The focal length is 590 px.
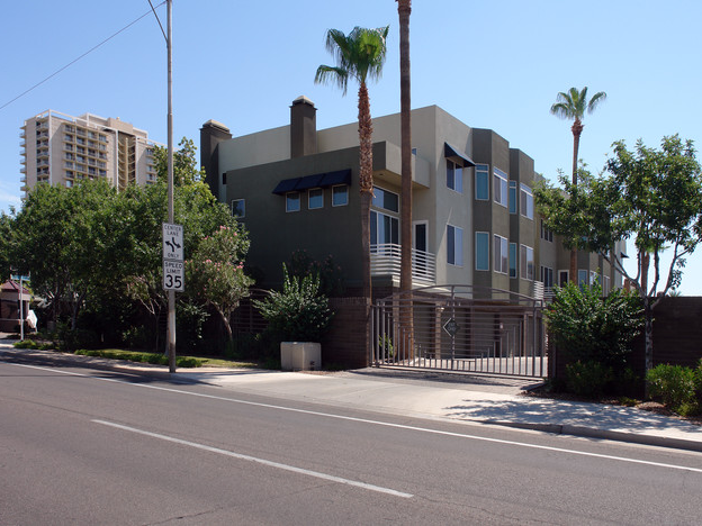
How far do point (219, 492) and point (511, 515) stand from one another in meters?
2.64

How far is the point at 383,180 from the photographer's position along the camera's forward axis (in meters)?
24.3

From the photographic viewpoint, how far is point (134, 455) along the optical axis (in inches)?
271

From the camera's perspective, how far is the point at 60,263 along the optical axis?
2621 centimetres

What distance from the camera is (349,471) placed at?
21.1ft

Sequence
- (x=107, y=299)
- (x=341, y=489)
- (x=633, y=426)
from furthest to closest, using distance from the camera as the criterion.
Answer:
1. (x=107, y=299)
2. (x=633, y=426)
3. (x=341, y=489)

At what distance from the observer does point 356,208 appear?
22.9 m

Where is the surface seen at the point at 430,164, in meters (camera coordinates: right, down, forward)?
(3.37, -4.18, 25.18)

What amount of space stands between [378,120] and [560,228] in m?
15.7

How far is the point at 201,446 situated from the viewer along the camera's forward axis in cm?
741

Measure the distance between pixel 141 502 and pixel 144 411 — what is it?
502 cm

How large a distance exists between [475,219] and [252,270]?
35.5 ft

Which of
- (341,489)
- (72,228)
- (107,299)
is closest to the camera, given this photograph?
(341,489)

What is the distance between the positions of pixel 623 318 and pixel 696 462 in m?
5.24

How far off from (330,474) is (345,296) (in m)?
16.4

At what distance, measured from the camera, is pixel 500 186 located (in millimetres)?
29208

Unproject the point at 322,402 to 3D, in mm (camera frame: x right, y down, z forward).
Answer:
(-595, 2906, 12316)

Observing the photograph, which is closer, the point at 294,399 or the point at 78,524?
the point at 78,524

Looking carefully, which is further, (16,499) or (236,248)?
(236,248)

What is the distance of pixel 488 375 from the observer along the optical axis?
15.9 m

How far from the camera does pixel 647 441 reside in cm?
874

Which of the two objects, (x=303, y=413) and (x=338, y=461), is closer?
(x=338, y=461)

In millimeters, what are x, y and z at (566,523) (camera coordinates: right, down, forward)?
(1788, 2161, 4912)
